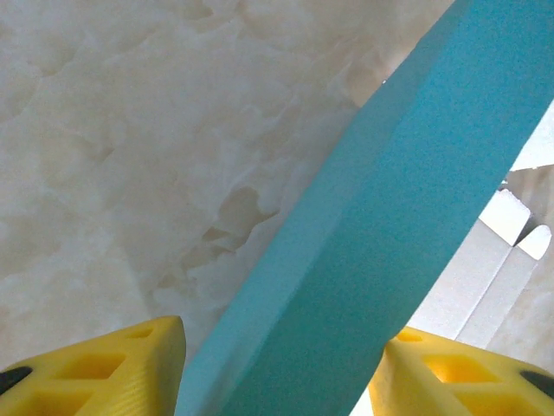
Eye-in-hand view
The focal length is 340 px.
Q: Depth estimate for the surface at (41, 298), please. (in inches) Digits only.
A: 7.0
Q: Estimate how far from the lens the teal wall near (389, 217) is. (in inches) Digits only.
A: 2.8
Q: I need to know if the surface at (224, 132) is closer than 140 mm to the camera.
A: no
